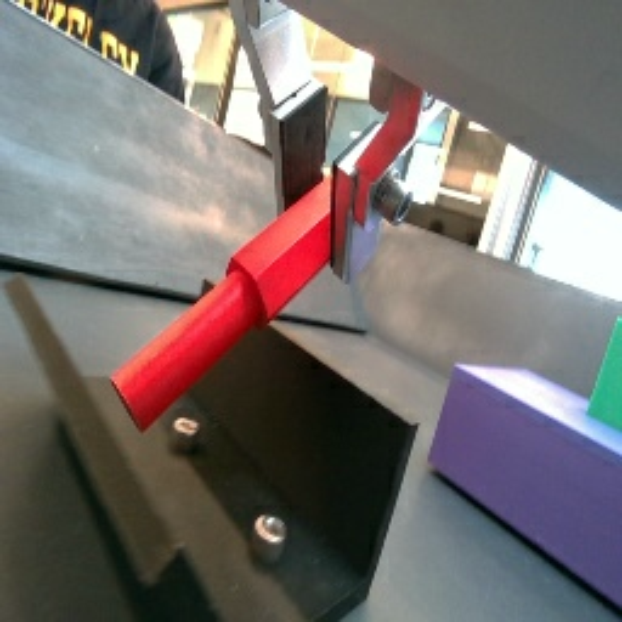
Question: Say the depth of the spot at pixel <482, 581>.
Answer: about 157 millimeters

Question: Distance, the spot at pixel <341, 598> to the spot at pixel <164, 232>?
Answer: about 313 millimeters

Question: I'd like to know the distance between the spot at pixel <302, 251> and the spot at pixel <482, 581>.
Answer: about 128 millimeters

